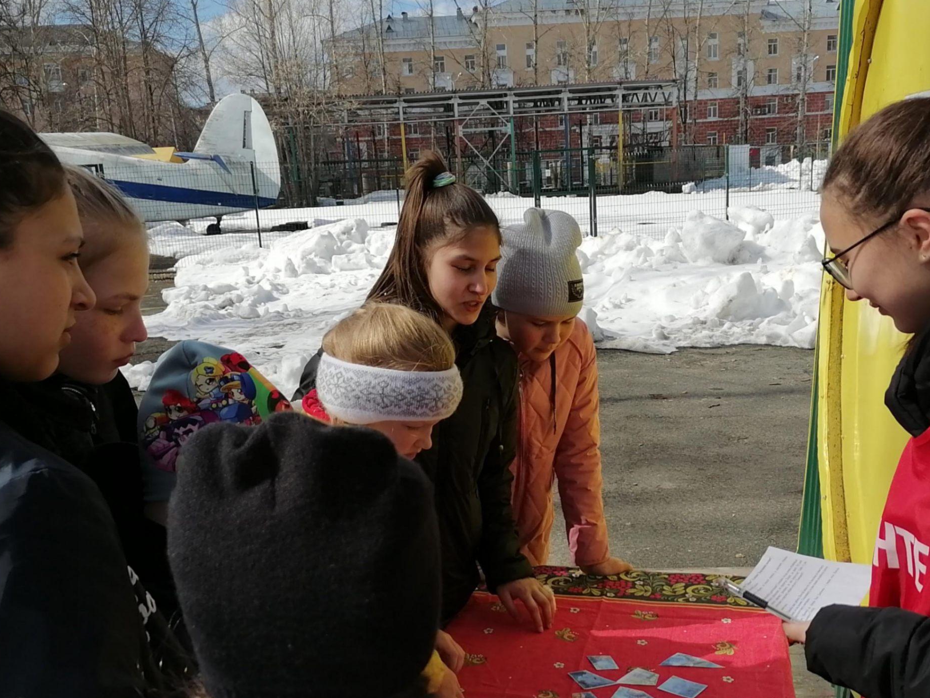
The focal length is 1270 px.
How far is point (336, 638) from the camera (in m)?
1.19
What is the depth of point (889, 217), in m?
1.29
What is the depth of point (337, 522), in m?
1.19
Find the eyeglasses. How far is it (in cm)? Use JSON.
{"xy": [843, 266], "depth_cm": 130.8}
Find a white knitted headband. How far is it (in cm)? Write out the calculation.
Position in the image: (386, 391)
Edges: (317, 387), (462, 397)
Size in pixels = sqrt((462 - 317)^2 + (397 - 387)^2) = 145 px
Physical size ≈ 15.6 cm
Depth = focal length * physical size / size in pixels = 1270 * 15.6 / 145 = 136.6 cm
